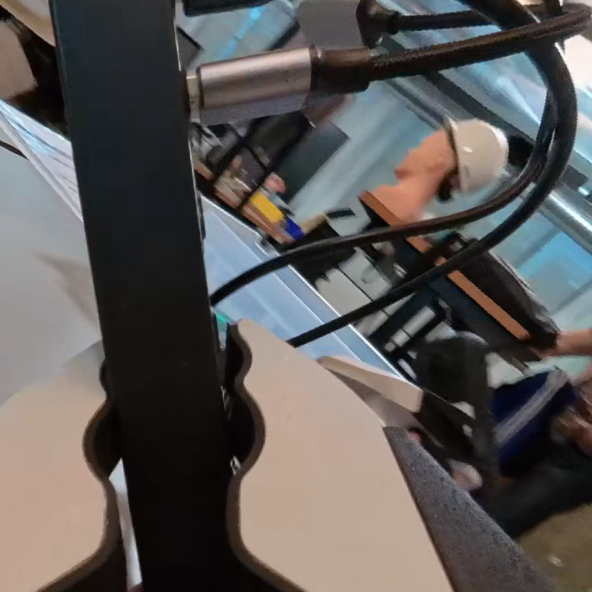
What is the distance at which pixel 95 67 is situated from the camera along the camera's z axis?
0.09 m

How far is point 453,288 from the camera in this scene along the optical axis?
72.46 inches

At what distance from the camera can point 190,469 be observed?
0.10 m

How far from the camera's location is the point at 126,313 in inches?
3.77

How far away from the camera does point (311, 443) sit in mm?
92

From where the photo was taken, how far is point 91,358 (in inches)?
4.24

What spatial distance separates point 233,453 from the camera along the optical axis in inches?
4.08

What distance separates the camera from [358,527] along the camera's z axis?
7.6cm
